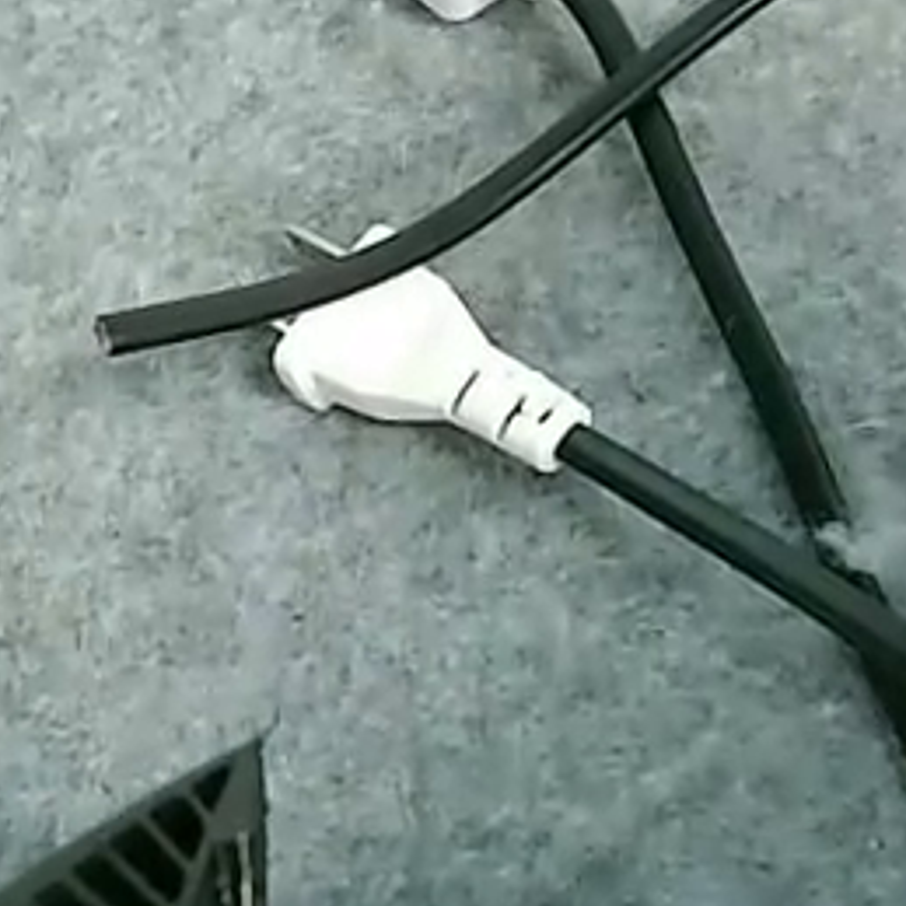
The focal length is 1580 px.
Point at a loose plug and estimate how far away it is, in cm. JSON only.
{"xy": [411, 358], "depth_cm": 19.4}
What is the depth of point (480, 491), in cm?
19.7
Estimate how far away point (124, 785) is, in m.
0.194
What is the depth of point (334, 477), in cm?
20.3
